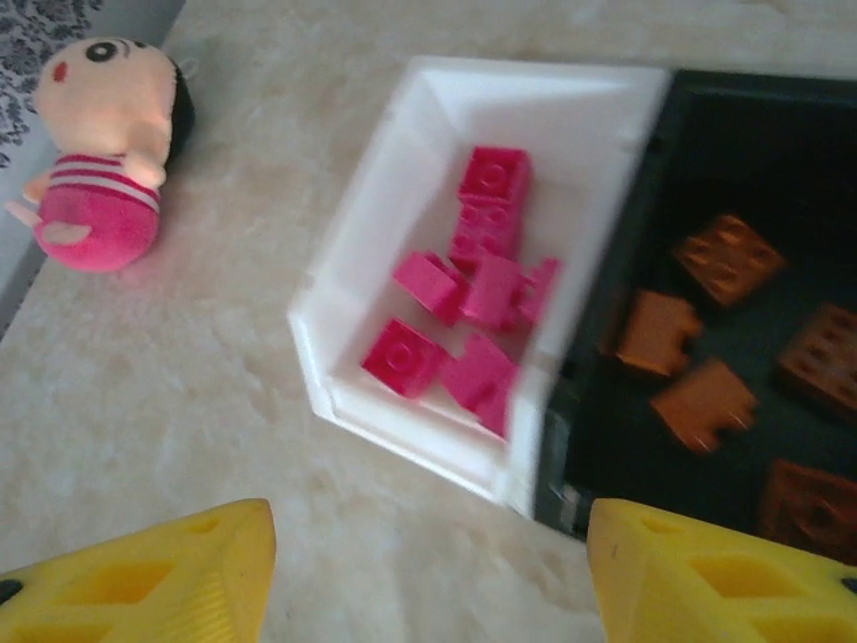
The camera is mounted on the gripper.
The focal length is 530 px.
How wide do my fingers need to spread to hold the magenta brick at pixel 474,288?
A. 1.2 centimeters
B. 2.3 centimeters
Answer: B
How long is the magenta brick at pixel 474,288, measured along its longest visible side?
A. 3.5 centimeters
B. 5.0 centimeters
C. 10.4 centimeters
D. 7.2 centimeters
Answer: A
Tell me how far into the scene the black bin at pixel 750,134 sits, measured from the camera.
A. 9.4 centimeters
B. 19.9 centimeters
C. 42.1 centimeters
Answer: B
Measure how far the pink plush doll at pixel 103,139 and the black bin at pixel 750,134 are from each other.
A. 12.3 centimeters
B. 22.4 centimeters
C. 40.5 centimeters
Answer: C
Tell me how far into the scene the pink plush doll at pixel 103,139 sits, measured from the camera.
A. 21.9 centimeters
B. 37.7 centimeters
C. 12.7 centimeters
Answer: B
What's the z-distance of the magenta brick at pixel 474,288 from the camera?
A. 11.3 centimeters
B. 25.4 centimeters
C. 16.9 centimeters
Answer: B
